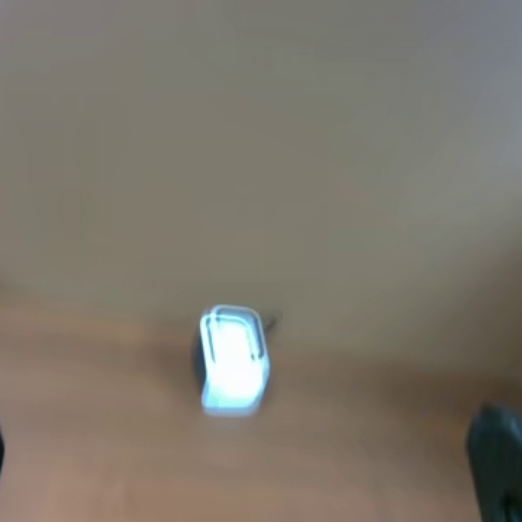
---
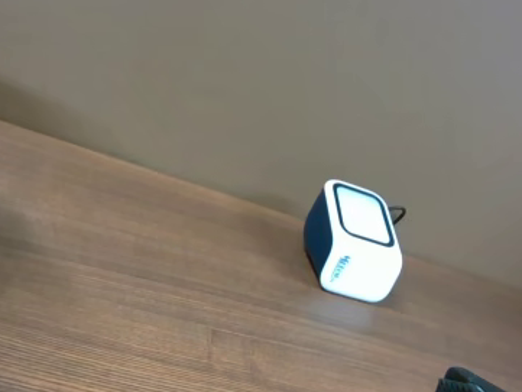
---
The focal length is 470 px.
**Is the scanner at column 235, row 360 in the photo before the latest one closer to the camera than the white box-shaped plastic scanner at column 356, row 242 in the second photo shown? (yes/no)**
No.

